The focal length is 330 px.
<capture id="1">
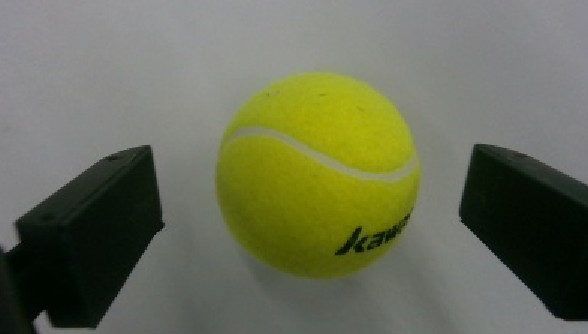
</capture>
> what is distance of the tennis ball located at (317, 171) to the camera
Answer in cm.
The camera is 8.1 centimetres from the tennis ball located at (317, 171).
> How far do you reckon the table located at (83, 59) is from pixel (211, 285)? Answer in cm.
Looks like 12.0 centimetres.
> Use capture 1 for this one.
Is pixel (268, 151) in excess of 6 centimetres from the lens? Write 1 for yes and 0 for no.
1
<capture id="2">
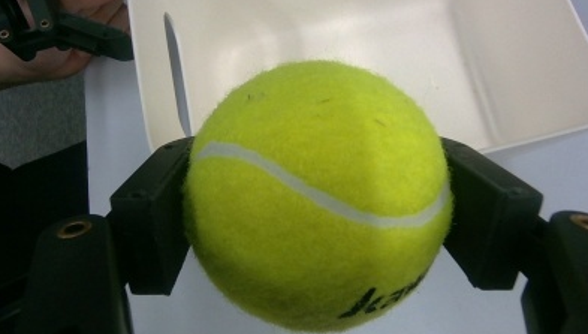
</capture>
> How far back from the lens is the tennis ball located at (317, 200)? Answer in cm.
Somewhere near 6.7 centimetres.
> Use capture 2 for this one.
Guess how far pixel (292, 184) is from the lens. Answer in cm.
6.8 centimetres.
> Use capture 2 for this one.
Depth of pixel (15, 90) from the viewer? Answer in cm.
Pixel (15, 90) sits about 109.2 centimetres away.
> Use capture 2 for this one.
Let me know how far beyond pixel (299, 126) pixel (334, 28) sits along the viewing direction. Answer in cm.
Pixel (334, 28) is 22.6 centimetres farther back.
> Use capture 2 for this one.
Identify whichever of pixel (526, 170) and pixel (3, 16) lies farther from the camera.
Pixel (526, 170) is the more distant one.
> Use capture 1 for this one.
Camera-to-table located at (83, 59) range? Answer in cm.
Approximately 14.8 centimetres.
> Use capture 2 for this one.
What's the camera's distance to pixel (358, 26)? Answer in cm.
29.7 centimetres.
